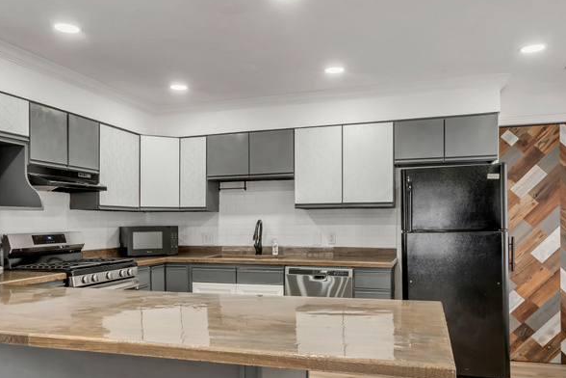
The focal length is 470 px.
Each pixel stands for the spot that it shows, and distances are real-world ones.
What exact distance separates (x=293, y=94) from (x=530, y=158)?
227 cm

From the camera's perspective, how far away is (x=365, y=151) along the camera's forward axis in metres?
4.41

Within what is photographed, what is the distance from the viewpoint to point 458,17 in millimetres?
2956

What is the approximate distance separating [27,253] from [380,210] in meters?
3.15

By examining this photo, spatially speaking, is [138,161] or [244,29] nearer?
[244,29]

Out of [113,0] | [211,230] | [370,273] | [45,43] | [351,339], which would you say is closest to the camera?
[351,339]

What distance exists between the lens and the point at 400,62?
147 inches

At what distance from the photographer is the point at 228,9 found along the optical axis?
279cm

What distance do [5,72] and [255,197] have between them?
2.58 m

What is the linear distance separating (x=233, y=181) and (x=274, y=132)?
798 mm

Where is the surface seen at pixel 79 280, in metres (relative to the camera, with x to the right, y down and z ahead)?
(-1.47, 0.66, 3.34)

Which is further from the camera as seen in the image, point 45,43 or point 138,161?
point 138,161

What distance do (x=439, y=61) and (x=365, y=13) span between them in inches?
43.2

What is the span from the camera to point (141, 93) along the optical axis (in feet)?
14.8

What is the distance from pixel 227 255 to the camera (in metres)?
4.97

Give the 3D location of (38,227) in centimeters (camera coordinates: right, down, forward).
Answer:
(-203, 32, 385)

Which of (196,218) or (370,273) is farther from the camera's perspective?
(196,218)

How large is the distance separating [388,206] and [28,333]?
3.49 meters

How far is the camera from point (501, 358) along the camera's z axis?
3621 mm

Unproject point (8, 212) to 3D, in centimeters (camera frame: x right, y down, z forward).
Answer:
(-211, 19, 357)

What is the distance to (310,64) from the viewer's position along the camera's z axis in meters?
3.75

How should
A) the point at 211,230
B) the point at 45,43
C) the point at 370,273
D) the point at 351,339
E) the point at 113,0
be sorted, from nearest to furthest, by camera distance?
1. the point at 351,339
2. the point at 113,0
3. the point at 45,43
4. the point at 370,273
5. the point at 211,230

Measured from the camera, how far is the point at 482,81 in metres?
4.14
